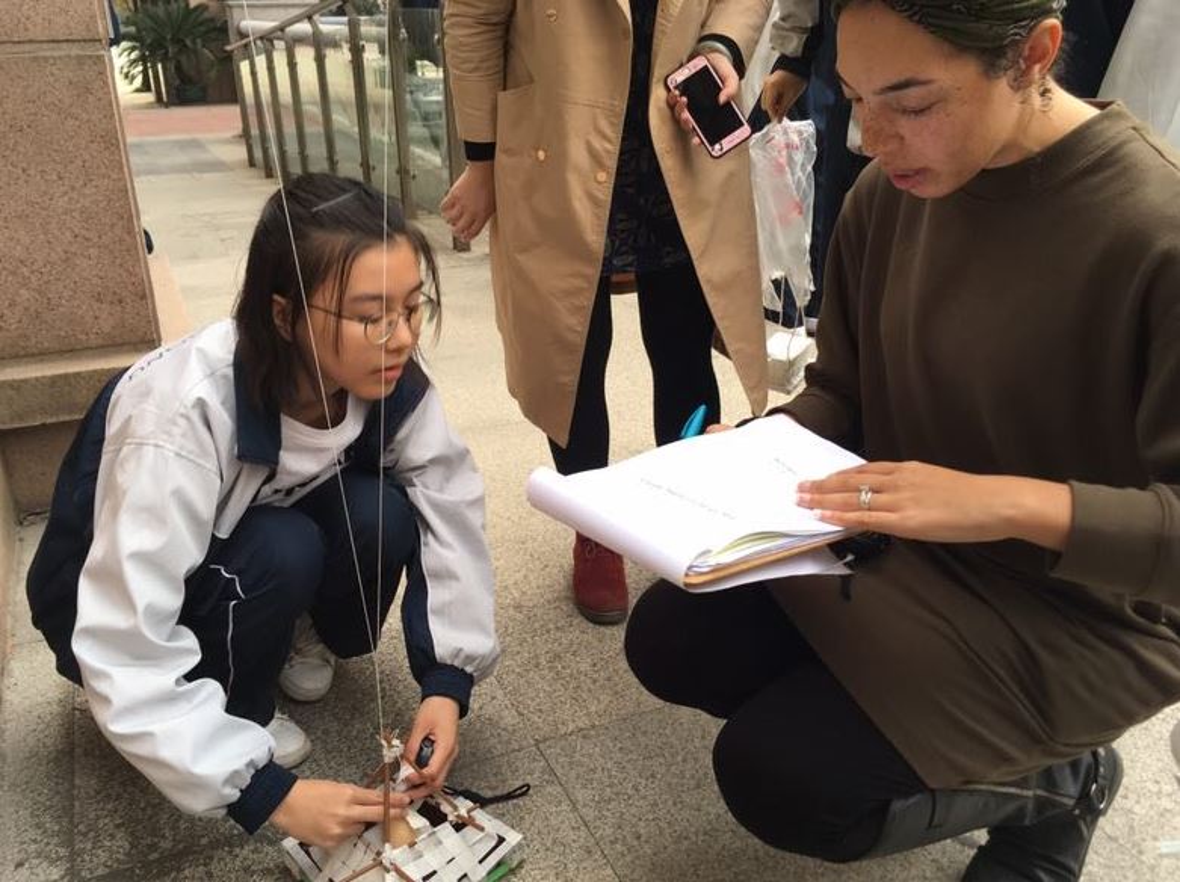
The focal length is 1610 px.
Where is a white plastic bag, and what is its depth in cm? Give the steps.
Location: (784, 209)
Opposite edges: (783, 120), (783, 313)
Apparent size = 313 - 120 = 193 px
True size ≈ 34.0 cm
Depth = focal length × true size / apparent size = 1610 × 34.0 / 193 = 283.6 cm
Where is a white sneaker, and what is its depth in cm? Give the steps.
Location: (307, 665)
Opposite edges: (305, 700), (308, 616)
Apparent size = √((308 - 305)² + (700 - 616)²) = 84 px
True size ≈ 10.4 cm
Depth = focal length × true size / apparent size = 1610 × 10.4 / 84 = 199.3 cm
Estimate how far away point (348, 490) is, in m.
1.899
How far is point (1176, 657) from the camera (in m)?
1.535
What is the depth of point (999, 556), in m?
1.611
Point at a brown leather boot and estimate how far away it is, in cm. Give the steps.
Location: (599, 583)
Opposite edges: (580, 533), (611, 624)
Apparent size = √((611 - 580)² + (624 - 533)²) = 96 px
True size ≈ 13.1 cm
Depth = focal length × true size / apparent size = 1610 × 13.1 / 96 = 219.7 cm
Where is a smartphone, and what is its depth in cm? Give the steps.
Location: (707, 107)
Opposite edges: (685, 65), (732, 148)
Apparent size = √((732 - 685)² + (148 - 65)²) = 95 px
True size ≈ 11.6 cm
Depth = focal length × true size / apparent size = 1610 × 11.6 / 95 = 196.6 cm
